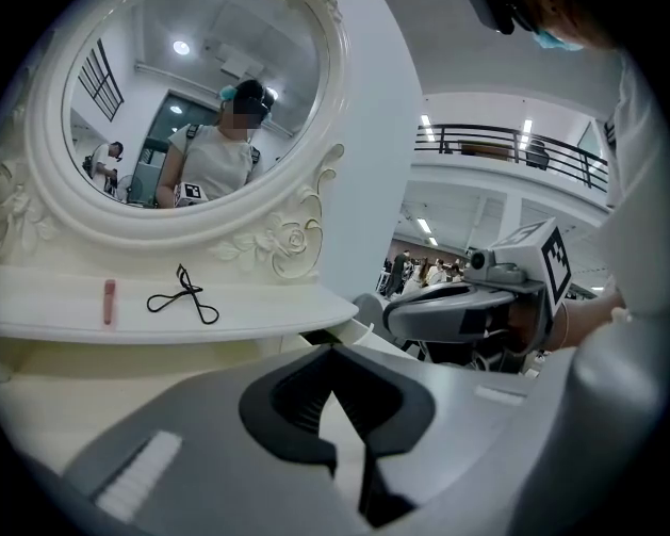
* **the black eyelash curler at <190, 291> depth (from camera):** 16.0 cm
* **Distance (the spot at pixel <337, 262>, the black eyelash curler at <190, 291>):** 37.2 cm
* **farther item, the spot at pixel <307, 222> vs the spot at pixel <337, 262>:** the spot at pixel <337, 262>
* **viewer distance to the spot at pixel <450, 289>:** 14.8 cm
